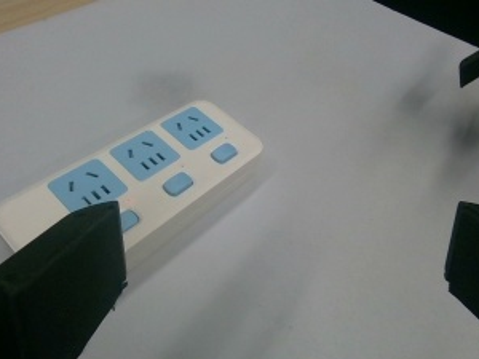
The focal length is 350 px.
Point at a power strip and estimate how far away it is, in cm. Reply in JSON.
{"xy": [171, 168], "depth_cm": 22.8}
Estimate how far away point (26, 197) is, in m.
0.197
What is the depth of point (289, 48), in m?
0.396
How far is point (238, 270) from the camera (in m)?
0.227
